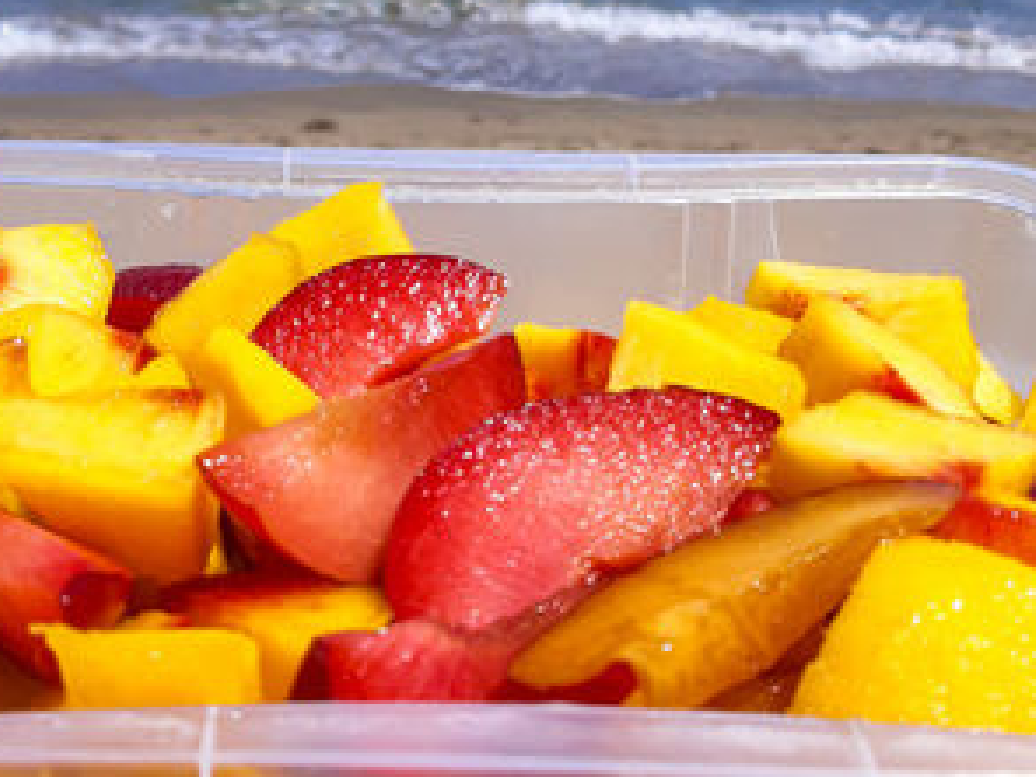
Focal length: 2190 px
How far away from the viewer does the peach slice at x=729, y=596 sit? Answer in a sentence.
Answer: The camera is separated from the peach slice at x=729, y=596 by 22.1 cm.
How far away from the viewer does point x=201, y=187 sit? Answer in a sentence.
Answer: The camera is separated from point x=201, y=187 by 34.8 cm.
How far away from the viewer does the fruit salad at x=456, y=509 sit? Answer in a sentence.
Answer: The camera is separated from the fruit salad at x=456, y=509 by 24.1 cm.
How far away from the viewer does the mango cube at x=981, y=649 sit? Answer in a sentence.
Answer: The camera is separated from the mango cube at x=981, y=649 by 21.9 cm.
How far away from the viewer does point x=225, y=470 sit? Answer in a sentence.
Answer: The camera is separated from point x=225, y=470 by 23.7 cm.
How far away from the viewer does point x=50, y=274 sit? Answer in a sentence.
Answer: The camera is separated from point x=50, y=274 by 31.2 cm.
